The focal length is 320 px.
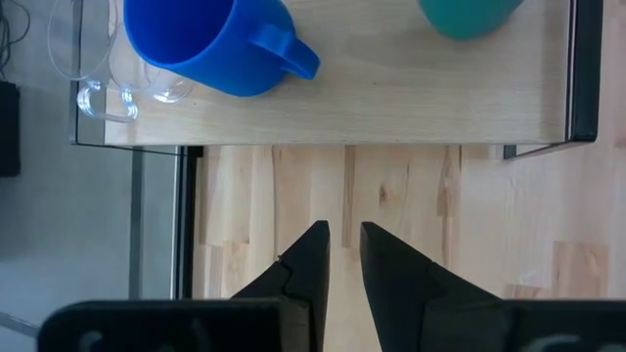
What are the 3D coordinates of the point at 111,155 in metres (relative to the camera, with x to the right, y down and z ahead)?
(-1.131, -0.129, 1.744)

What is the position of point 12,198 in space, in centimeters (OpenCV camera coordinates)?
(-198.6, 12.4, 205.2)

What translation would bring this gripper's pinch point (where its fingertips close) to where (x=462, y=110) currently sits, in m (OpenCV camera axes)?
(0.088, -0.065, 0.102)

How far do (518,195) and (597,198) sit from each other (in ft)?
0.213

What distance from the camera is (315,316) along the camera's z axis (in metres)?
0.062

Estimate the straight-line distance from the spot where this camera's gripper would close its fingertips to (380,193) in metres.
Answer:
0.269

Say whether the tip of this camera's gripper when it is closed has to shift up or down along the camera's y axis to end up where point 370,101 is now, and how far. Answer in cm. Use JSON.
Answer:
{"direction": "up", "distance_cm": 7.7}

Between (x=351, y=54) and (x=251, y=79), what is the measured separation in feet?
0.262

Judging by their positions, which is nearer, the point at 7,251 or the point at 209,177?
the point at 209,177

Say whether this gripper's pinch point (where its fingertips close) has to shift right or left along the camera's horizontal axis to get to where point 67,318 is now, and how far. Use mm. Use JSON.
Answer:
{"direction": "left", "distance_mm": 37}

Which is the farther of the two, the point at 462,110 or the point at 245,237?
the point at 245,237

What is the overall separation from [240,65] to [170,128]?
14.2 centimetres

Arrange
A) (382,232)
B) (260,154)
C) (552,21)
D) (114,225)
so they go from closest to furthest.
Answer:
(382,232) < (552,21) < (260,154) < (114,225)

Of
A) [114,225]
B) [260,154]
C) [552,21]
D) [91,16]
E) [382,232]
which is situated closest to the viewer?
[382,232]

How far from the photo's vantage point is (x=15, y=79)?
2.072 metres

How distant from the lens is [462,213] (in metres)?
0.339

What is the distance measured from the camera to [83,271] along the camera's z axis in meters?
1.814

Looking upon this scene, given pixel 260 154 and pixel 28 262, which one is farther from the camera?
pixel 28 262

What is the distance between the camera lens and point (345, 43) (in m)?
0.241

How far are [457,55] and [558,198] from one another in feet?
0.659

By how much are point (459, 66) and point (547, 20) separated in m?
0.055

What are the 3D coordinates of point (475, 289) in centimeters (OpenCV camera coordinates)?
(3.1, 2.2, 6.1)

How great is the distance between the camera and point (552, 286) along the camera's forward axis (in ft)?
1.015

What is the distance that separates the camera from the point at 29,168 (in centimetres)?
199.6

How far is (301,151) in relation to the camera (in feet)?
1.340

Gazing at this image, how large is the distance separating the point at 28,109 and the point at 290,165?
245.6 cm

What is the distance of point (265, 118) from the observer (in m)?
0.264
